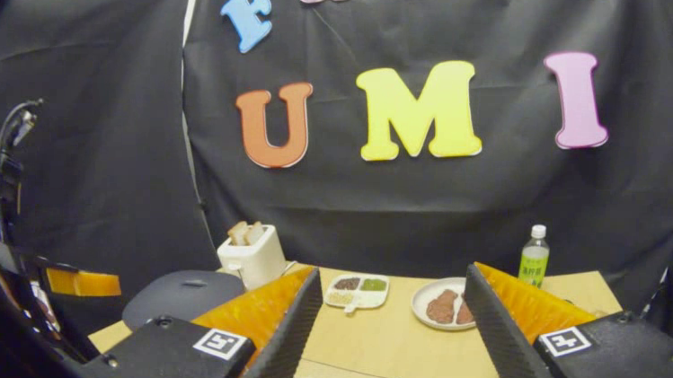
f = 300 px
- range to the surface at (317, 26) (millimetres): 808
- range to the surface at (463, 313) (millimetres): 538
- range to the surface at (278, 206) (millimetres): 999
- range to the surface at (426, 4) (millimetres): 669
- range to the surface at (215, 3) (millimetres): 831
- range to the surface at (585, 18) (millimetres): 453
